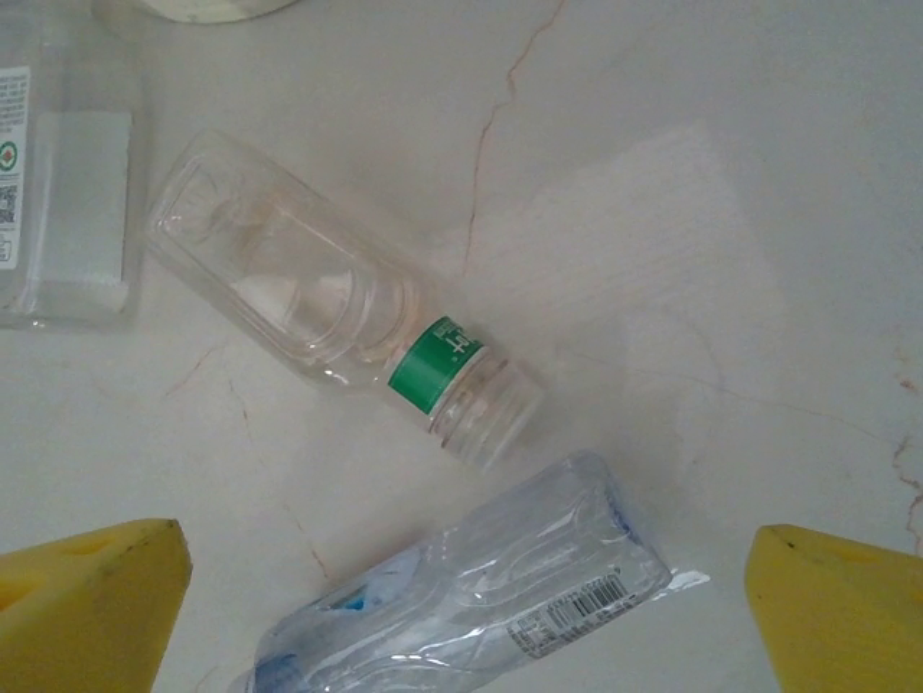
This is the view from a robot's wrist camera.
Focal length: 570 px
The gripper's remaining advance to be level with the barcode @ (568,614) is 2.2 in.
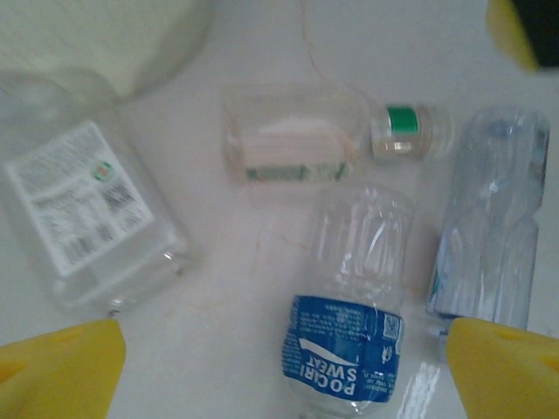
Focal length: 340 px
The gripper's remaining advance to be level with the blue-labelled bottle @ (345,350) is 2.3 in.
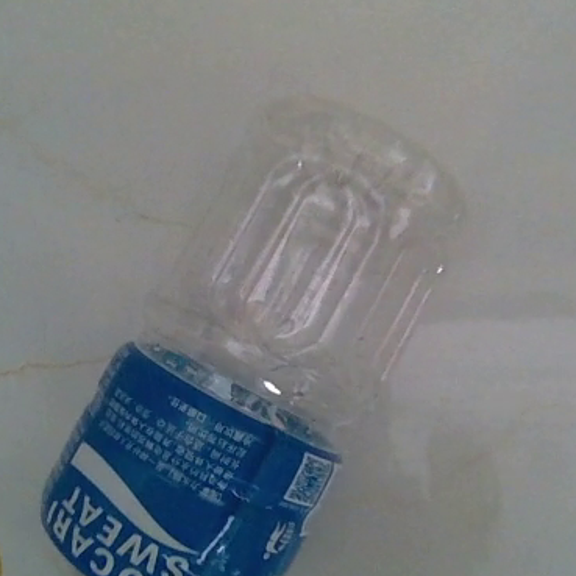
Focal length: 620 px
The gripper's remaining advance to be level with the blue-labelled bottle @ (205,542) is 1.0 in.
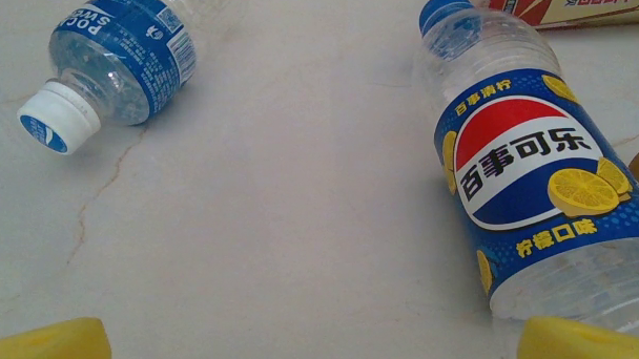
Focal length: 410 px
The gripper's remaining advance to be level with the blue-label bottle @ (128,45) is 5.6 in.
